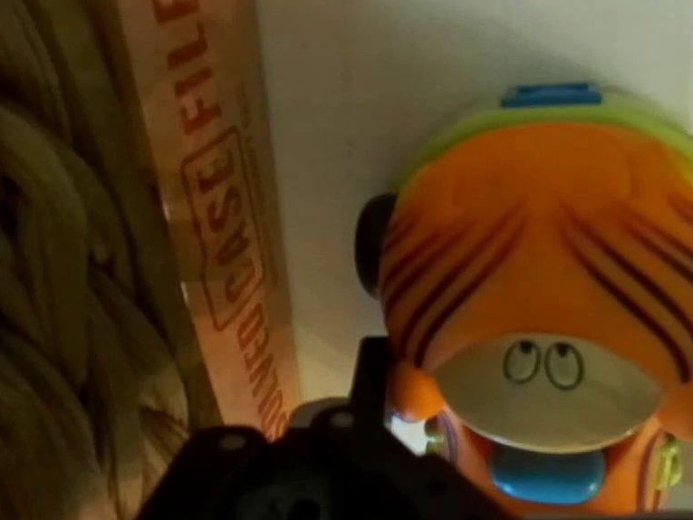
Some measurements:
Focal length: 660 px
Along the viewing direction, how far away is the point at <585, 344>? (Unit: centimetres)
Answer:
About 12.7 cm
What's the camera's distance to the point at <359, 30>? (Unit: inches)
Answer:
About 6.7 in
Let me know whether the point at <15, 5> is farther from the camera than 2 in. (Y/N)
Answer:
Y
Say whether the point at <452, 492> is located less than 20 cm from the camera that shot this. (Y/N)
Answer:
Y
